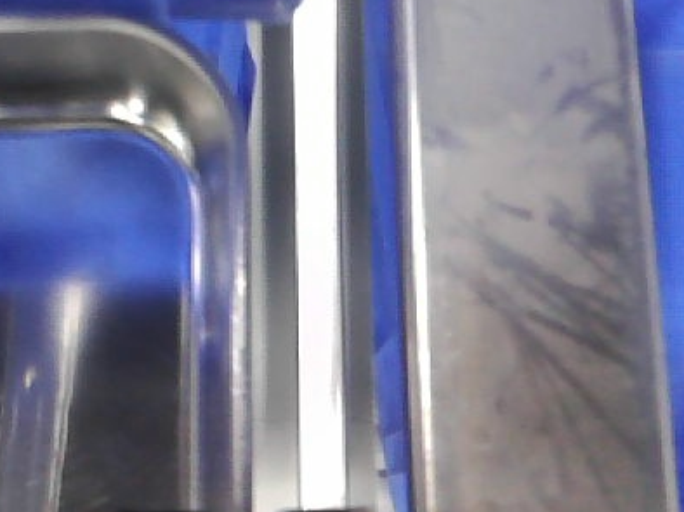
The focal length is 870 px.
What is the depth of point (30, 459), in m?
0.162
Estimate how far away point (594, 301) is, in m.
0.123
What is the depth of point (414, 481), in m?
0.120
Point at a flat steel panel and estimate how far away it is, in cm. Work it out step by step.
Position in the image: (540, 380)
Endpoints: (414, 370), (659, 347)
Size in the image = √((659 - 414)² + (370 - 347)²) = 246 px
Actual size ≈ 3.5 cm
Depth = focal length × actual size / size in the image = 870 × 3.5 / 246 = 12.4 cm
